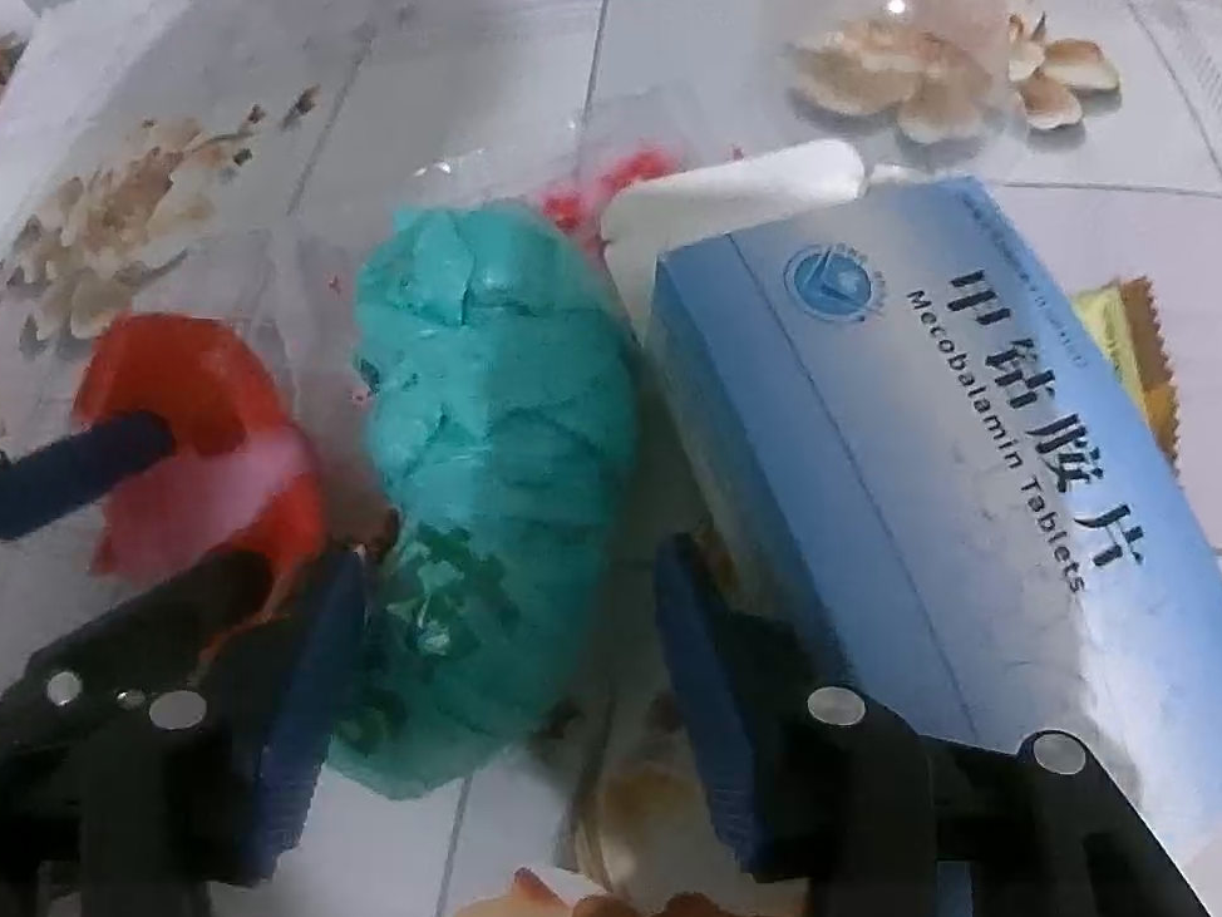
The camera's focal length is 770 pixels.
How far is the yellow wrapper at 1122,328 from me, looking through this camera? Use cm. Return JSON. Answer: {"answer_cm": 13.8}
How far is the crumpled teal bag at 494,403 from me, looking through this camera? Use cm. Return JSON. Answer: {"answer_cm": 12.6}
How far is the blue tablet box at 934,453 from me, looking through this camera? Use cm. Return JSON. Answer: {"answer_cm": 10.1}
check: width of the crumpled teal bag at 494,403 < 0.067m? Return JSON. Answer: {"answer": true}
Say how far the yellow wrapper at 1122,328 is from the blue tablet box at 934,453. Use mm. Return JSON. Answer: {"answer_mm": 91}
